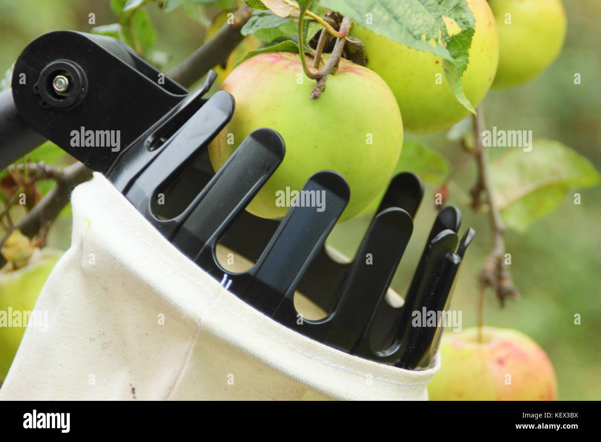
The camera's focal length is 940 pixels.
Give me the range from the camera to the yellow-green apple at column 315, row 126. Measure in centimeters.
Its depth is about 34.9 centimeters.
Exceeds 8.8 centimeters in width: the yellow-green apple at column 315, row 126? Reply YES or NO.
NO
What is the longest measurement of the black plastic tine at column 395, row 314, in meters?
I'd guess 0.069 meters.
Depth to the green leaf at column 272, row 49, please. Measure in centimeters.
About 37.1 centimeters from the camera.
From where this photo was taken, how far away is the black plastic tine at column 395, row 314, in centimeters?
Roughly 42.0 centimeters from the viewpoint.
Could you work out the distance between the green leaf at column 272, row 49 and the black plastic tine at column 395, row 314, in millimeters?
It's about 131 millimeters.
